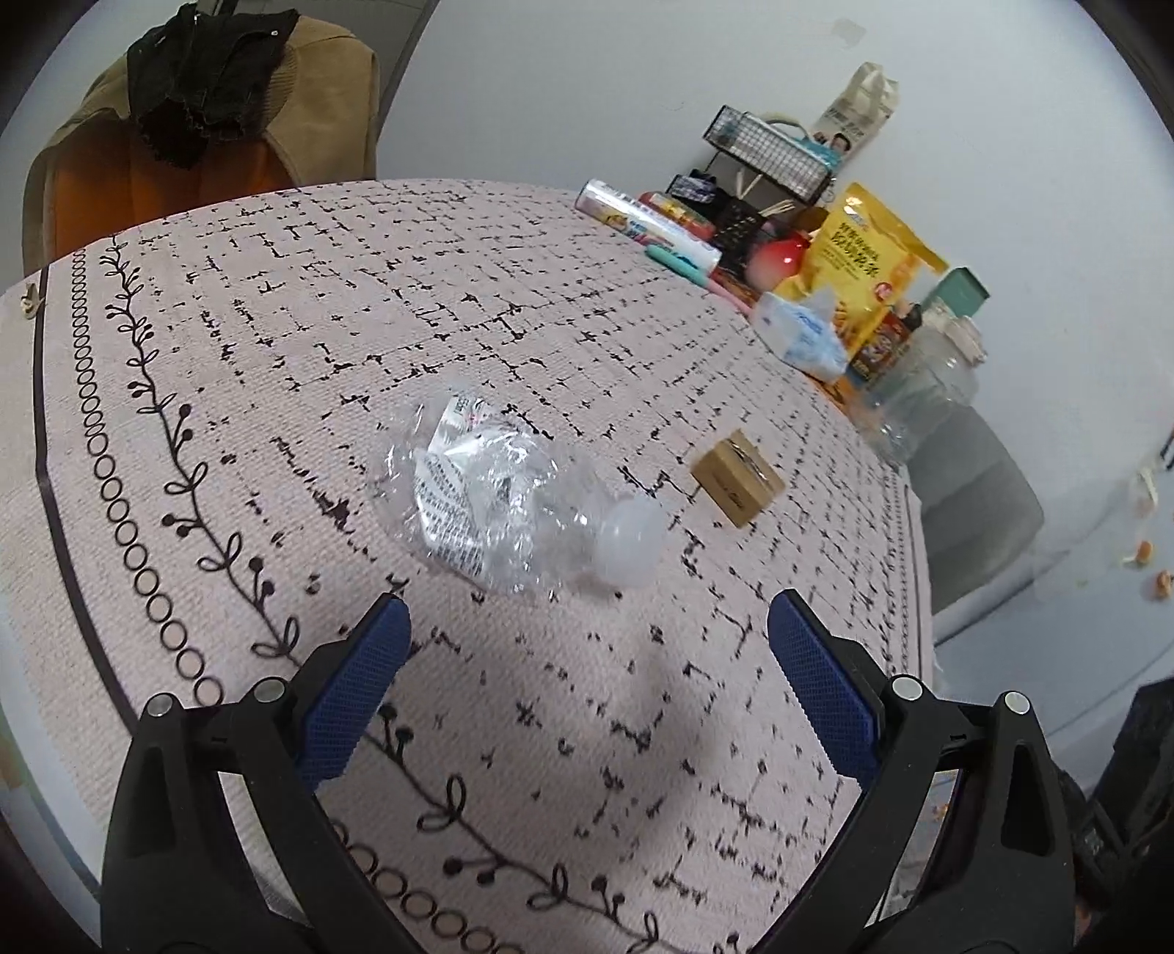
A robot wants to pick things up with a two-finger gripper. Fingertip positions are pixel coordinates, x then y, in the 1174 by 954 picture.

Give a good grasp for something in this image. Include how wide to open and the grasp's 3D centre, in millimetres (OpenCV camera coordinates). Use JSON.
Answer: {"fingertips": [[707, 433], [744, 550]], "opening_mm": 89, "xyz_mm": [82, 9, 258]}

